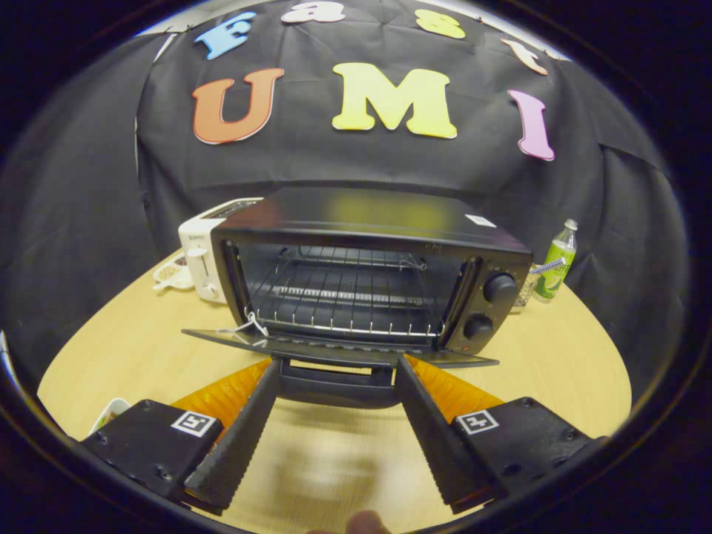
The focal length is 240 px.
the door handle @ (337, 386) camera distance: 13.5 cm
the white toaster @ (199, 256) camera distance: 29.6 cm
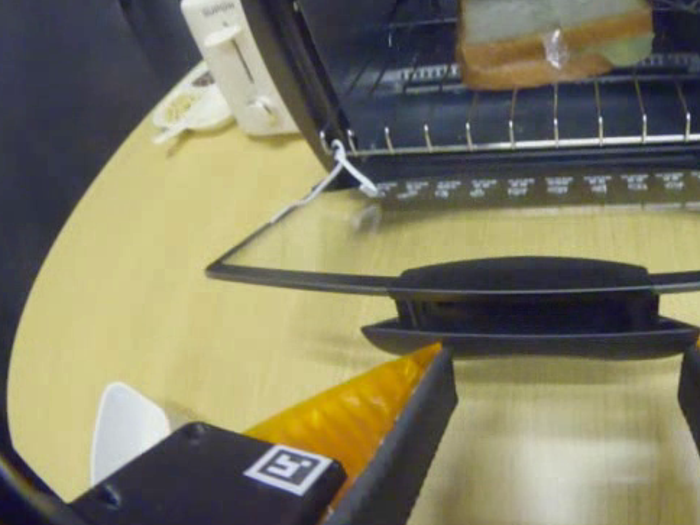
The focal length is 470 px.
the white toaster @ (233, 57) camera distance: 32.0 cm
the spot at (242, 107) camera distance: 37.3 cm
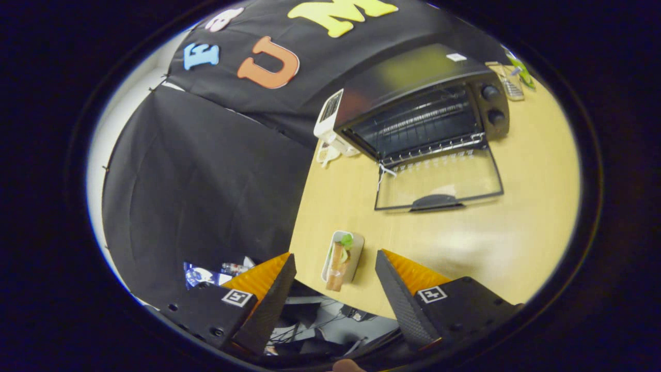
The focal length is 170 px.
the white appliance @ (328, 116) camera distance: 43.4 cm
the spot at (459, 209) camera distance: 25.0 cm
